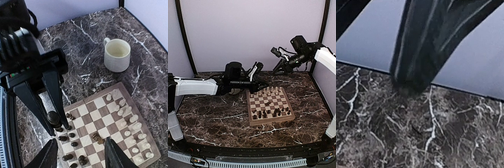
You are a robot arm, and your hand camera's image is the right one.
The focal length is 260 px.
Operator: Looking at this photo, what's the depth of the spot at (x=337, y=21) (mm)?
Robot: 111
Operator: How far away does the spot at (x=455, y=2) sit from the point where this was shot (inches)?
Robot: 4.0
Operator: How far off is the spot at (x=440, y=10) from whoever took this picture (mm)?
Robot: 71
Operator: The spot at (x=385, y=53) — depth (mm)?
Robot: 656
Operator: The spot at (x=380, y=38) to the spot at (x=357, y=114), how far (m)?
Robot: 0.231
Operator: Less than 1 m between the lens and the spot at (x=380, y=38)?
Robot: yes
